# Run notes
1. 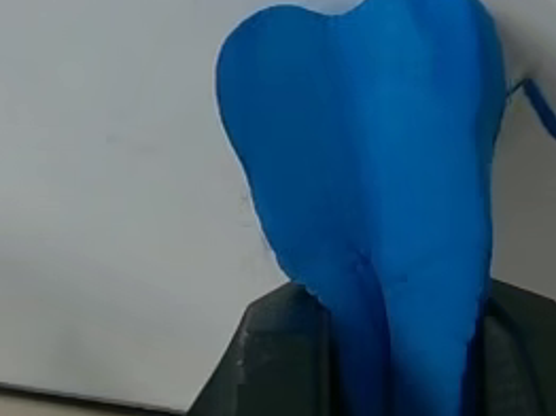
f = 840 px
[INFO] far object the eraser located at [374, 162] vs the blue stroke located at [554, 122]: The blue stroke
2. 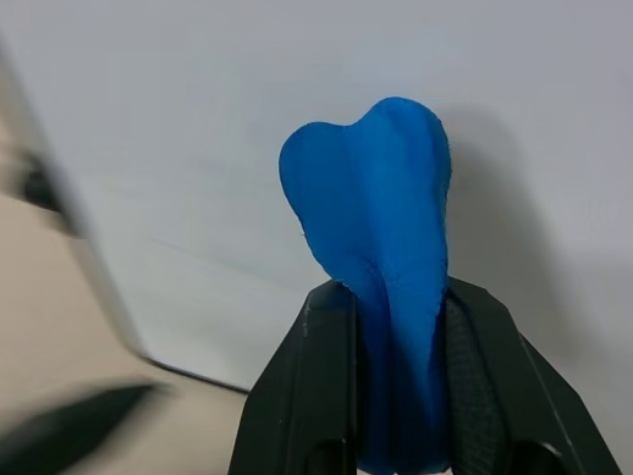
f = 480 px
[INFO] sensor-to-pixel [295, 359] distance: 69 millimetres
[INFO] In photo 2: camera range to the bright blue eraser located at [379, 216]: 86 millimetres
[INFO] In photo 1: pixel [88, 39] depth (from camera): 118 millimetres
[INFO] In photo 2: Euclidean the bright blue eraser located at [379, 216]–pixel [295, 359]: 30 millimetres
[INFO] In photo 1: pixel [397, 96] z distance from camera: 87 millimetres
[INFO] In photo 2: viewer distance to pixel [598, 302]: 113 millimetres
